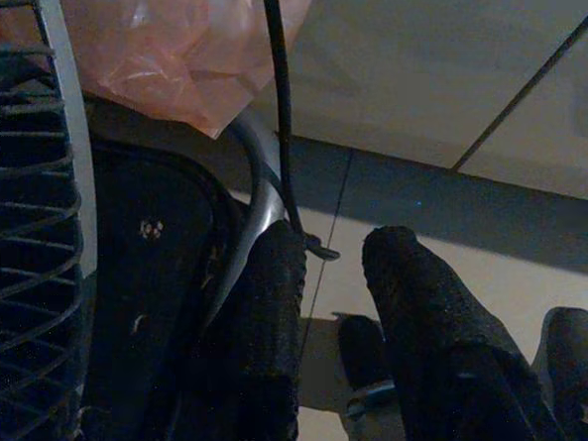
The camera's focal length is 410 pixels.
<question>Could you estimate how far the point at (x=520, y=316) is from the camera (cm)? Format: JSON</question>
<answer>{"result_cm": 57.5}</answer>
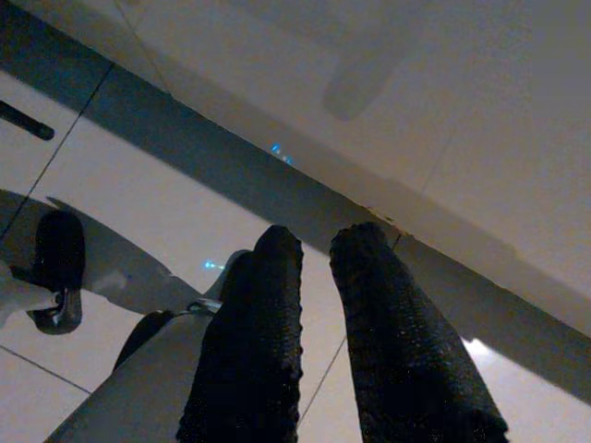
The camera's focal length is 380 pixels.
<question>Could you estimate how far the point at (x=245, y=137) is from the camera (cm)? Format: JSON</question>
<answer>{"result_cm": 59.6}</answer>
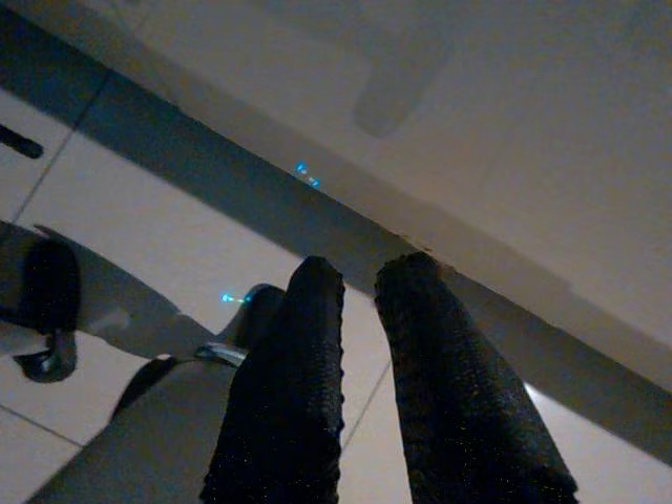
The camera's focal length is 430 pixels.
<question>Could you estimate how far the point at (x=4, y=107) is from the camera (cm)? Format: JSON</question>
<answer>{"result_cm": 59.6}</answer>
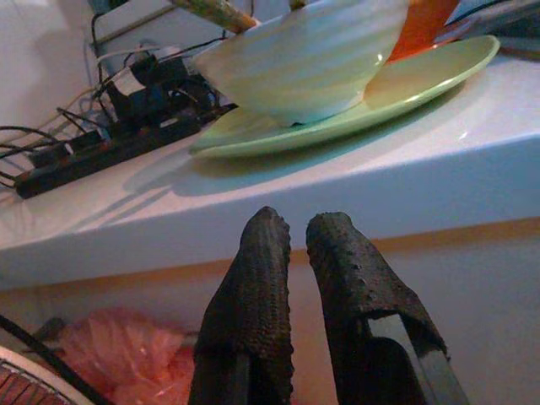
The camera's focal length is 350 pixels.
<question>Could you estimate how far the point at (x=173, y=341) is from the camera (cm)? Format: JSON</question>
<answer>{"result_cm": 22.1}</answer>
